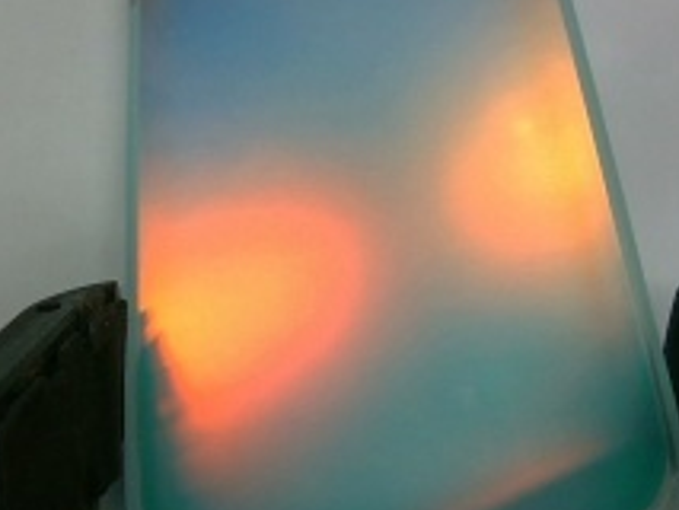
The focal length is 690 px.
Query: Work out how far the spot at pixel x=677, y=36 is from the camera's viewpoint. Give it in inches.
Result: 5.0 inches
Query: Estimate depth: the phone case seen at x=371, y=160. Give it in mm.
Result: 99 millimeters
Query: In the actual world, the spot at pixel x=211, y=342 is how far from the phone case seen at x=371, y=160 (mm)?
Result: 34 millimeters
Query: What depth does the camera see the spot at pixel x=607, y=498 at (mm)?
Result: 83 millimeters
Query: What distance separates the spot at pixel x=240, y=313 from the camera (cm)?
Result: 9.1 centimeters
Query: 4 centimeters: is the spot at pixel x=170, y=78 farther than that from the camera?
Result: yes
